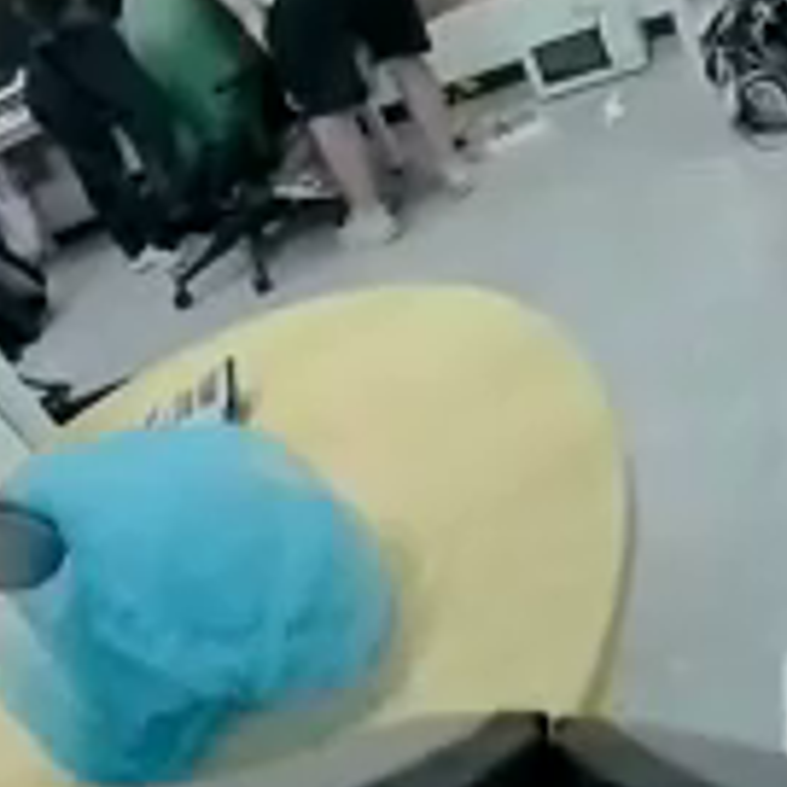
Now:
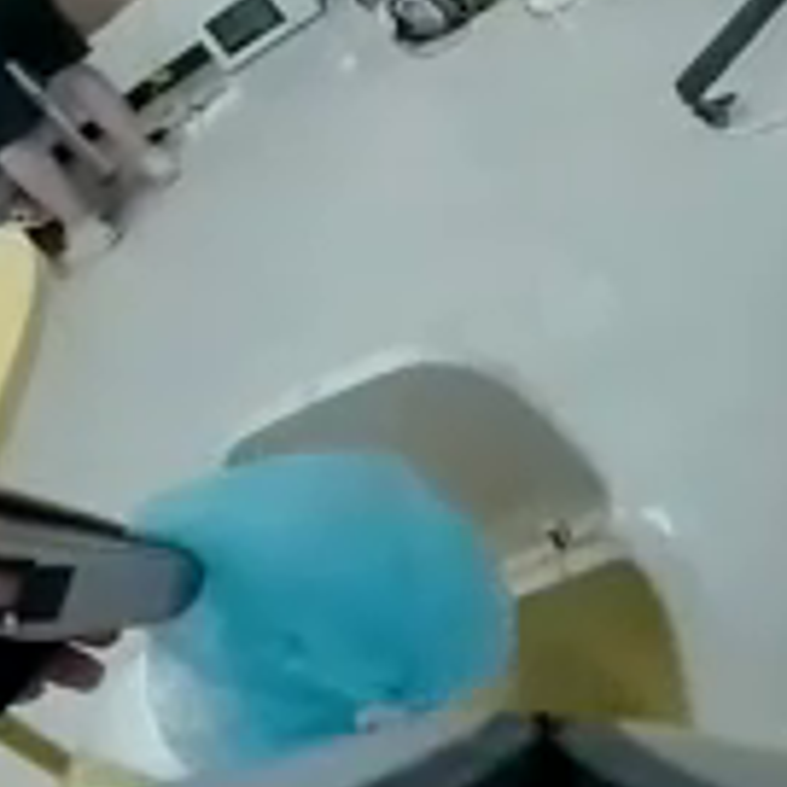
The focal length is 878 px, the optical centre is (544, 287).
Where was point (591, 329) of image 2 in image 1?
out of view
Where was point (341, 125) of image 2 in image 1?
[657, 190]
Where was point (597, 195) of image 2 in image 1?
out of view
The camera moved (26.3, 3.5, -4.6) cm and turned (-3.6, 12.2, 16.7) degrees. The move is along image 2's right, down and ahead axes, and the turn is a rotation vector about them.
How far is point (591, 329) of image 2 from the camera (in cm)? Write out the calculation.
Same point in image 1: out of view, so can't triangulate
Estimated depth: about 131.9 cm
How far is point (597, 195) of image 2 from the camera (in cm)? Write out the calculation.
Same point in image 1: out of view, so can't triangulate
Estimated depth: about 153.5 cm
